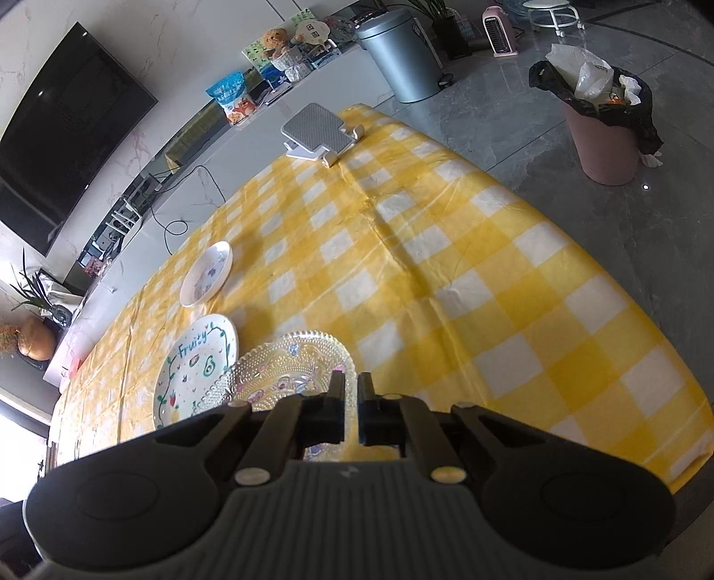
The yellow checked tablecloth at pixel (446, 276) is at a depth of 210 millimeters.
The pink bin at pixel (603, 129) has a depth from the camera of 439 millimeters.
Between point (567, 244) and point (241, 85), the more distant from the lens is point (241, 85).
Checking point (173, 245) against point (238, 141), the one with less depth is point (238, 141).
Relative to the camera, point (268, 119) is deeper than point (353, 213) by 972 millimeters.
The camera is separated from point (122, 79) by 987 millimeters.
